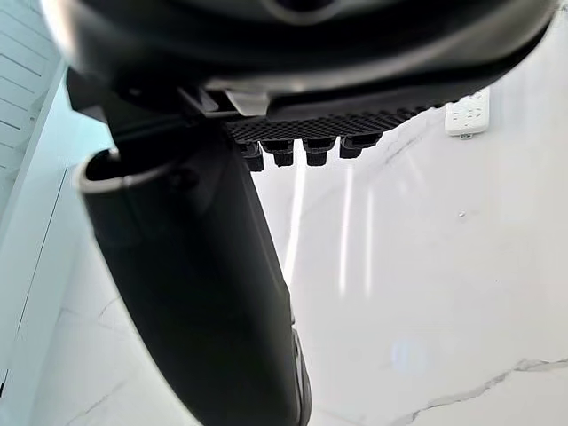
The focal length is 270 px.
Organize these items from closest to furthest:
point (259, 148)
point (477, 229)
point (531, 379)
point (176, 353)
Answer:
point (176, 353) → point (259, 148) → point (531, 379) → point (477, 229)

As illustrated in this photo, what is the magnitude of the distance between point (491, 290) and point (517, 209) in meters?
0.146

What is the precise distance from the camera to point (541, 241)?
42.6 centimetres

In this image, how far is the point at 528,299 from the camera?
1.360 ft

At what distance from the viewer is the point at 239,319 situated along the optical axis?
0.061 meters

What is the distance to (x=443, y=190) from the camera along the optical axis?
529 millimetres

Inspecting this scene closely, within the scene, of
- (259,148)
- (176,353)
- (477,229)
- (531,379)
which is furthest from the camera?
(477,229)

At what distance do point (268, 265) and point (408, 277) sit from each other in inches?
20.33

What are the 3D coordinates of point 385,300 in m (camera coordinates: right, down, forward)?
(0.187, 0.162, 0.527)

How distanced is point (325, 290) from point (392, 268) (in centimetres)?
15.4

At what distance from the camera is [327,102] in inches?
2.53

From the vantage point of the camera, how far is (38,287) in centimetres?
124.5

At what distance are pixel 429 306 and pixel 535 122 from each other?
38.2 centimetres

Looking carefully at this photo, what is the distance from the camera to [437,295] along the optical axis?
1.584 feet

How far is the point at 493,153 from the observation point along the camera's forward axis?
0.501 metres

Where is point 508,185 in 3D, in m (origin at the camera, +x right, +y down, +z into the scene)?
(0.384, -0.056, 0.473)

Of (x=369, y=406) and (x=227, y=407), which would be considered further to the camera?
(x=369, y=406)

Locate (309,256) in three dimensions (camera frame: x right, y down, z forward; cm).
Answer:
(4.7, 9.5, 64.9)

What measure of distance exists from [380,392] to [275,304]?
536 mm

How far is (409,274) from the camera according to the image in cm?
51.8

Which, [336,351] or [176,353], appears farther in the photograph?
[336,351]

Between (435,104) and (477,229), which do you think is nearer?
(435,104)

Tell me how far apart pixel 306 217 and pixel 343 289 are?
0.202m
